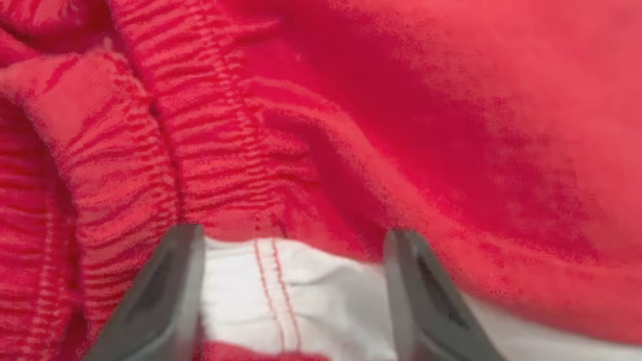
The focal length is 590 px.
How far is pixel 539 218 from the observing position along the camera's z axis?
0.108 m

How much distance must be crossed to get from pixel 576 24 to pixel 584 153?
0.100ft

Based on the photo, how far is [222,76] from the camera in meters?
0.107

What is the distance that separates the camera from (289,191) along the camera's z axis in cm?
11.3

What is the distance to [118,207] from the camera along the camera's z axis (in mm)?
94

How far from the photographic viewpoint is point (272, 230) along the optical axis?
0.356ft

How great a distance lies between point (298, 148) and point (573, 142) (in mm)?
49

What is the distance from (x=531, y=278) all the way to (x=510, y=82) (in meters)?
0.035

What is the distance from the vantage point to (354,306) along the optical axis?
4.29 inches

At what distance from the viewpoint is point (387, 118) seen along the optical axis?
0.114 metres

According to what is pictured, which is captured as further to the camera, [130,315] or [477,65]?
[477,65]

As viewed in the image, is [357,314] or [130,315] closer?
[130,315]

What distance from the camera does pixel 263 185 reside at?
10.8 cm

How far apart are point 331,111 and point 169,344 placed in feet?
0.184

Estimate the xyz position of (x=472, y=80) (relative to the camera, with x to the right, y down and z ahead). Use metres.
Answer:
(0.027, -0.018, 0.108)

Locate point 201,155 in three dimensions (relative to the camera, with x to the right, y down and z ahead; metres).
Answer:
(-0.021, -0.004, 0.104)

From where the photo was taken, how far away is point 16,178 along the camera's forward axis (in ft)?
0.307

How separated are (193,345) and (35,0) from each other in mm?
74

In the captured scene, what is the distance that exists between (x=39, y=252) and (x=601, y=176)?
0.097m

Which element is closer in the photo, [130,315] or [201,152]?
[130,315]

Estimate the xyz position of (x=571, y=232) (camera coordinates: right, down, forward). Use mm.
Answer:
(44, 9, 107)
